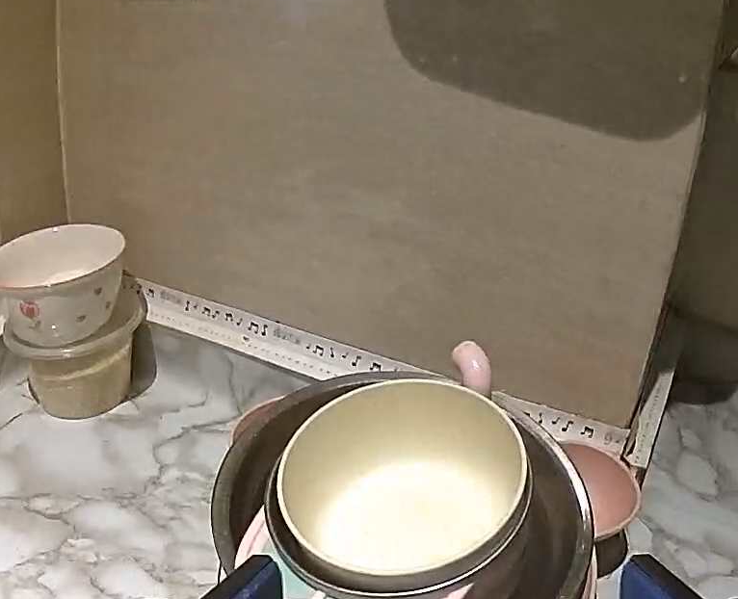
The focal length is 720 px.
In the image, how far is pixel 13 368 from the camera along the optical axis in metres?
0.569

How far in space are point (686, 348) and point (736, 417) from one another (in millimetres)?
81

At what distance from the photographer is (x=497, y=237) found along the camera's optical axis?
42.0 centimetres

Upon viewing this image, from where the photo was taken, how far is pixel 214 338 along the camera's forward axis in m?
0.548

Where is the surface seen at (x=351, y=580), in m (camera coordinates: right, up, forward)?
(-0.009, -0.116, 0.282)

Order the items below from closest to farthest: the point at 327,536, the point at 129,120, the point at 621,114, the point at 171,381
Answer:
the point at 327,536
the point at 621,114
the point at 129,120
the point at 171,381

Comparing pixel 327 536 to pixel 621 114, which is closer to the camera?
pixel 327 536

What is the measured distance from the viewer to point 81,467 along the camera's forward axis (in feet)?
1.594

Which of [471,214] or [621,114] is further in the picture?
[471,214]

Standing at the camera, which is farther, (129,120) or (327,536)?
(129,120)

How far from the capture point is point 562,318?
0.419 meters

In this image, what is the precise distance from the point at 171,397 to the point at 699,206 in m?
0.477

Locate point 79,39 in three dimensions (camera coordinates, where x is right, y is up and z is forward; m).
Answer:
(-0.235, 0.213, 0.522)

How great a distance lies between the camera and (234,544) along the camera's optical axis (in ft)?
1.050

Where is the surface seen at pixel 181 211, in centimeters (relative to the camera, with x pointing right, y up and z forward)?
(-14.4, 6.9, 53.9)

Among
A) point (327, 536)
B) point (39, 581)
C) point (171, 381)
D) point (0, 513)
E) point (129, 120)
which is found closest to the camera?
point (327, 536)

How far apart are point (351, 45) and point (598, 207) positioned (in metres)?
0.175

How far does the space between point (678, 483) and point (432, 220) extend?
275 millimetres

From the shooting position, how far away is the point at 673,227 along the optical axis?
365 mm

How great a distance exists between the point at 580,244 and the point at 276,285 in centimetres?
22.5

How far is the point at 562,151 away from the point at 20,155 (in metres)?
0.427

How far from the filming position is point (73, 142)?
569 millimetres

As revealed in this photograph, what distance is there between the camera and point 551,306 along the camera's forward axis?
41.9 cm
